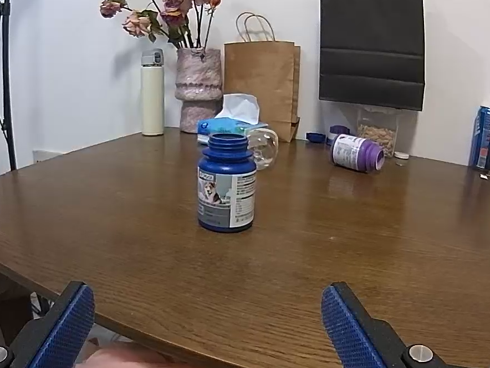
If you cropped inward from the right edge of this photo, which would be cut off first, the blue jar or the purple bottle at [356, 153]?

the purple bottle

Were both items moved onto the same ray from the camera without changing their distances, which would be the occluder, the purple bottle at [356, 153] or the blue jar?

the blue jar

If the blue jar and the purple bottle at [356, 153] traded places, would the purple bottle at [356, 153] end up to the right or left of the blue jar?

left

